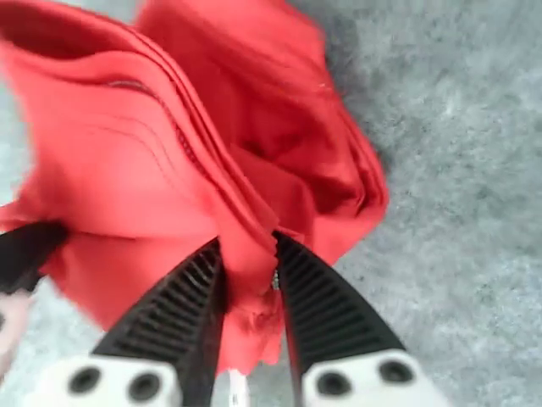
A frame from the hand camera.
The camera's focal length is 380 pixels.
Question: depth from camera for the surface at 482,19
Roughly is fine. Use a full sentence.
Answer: From the lens, the surface at 482,19 is about 0.13 m away.

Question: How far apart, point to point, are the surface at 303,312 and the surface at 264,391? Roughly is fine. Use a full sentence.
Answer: The Euclidean distance from the surface at 303,312 to the surface at 264,391 measures 0.15 m.

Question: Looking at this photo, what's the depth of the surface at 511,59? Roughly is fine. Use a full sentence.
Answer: In camera coordinates, the surface at 511,59 has a depth of 0.13 m.

